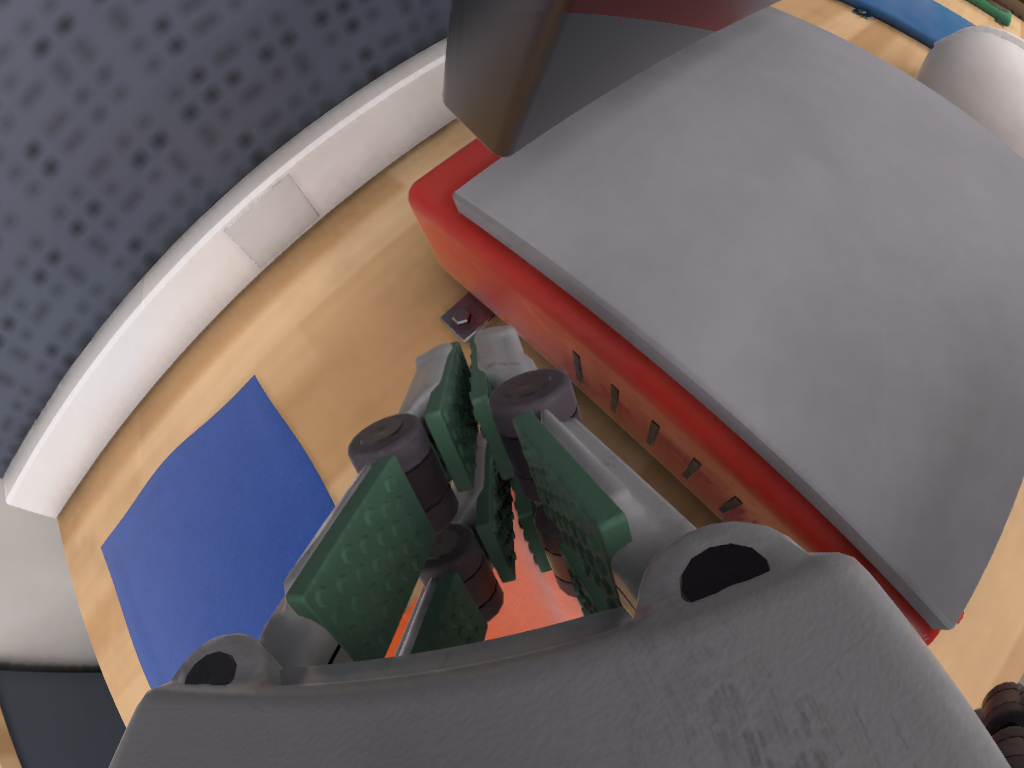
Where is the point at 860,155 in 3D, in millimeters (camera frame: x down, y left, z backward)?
(-127, -194, -193)

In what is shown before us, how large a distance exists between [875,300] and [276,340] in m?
0.386

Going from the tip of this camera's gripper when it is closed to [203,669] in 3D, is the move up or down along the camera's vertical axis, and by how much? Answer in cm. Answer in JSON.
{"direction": "down", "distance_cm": 1.9}

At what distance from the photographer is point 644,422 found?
0.216 meters

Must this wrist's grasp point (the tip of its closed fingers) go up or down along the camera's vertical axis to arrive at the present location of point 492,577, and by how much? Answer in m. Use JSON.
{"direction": "down", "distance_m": 0.030}

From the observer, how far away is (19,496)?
27.4 cm

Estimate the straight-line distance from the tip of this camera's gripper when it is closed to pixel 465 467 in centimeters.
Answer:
3.1

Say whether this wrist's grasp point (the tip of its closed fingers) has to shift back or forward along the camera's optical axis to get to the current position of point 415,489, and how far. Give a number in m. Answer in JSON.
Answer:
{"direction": "back", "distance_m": 0.042}

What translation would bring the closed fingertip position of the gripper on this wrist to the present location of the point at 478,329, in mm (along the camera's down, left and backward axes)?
(-50, 17, -176)

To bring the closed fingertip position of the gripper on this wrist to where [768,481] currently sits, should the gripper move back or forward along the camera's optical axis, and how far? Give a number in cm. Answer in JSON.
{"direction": "forward", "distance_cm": 3.3}

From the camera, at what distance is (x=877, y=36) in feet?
1.278

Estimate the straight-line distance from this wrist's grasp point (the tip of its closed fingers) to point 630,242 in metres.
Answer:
0.115

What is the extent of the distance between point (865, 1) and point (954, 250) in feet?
2.097

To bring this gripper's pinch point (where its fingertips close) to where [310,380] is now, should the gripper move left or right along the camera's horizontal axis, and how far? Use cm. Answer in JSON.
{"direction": "left", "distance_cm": 13.9}

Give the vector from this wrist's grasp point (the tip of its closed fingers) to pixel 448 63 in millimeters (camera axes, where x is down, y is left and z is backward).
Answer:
(-119, 16, -1)

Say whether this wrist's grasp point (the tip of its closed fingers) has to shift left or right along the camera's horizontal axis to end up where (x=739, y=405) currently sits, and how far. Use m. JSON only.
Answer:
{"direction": "right", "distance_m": 0.087}

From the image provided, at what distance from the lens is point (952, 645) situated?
0.548ft

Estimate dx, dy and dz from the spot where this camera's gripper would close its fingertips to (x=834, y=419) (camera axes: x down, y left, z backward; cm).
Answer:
(-0.2, -12.5, -2.0)

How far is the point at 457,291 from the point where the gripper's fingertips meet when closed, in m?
0.213

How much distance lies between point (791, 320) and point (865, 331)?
36mm
